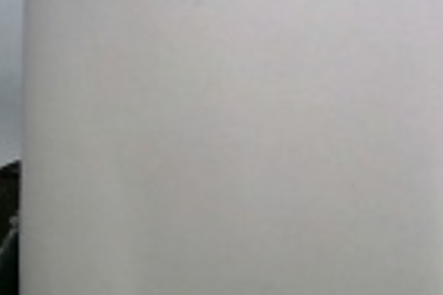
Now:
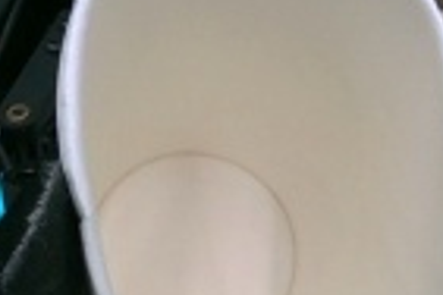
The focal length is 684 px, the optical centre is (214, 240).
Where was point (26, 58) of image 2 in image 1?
out of view
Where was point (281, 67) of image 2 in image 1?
out of view
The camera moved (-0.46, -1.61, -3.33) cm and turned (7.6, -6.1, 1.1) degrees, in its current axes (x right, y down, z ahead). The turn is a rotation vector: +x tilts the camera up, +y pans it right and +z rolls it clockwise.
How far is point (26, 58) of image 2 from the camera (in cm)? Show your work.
Same point in image 1: out of view, so can't triangulate
Depth by eye ≈ 18.1 cm
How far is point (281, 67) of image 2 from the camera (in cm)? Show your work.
Same point in image 1: out of view, so can't triangulate
Depth by eye ≈ 13.2 cm
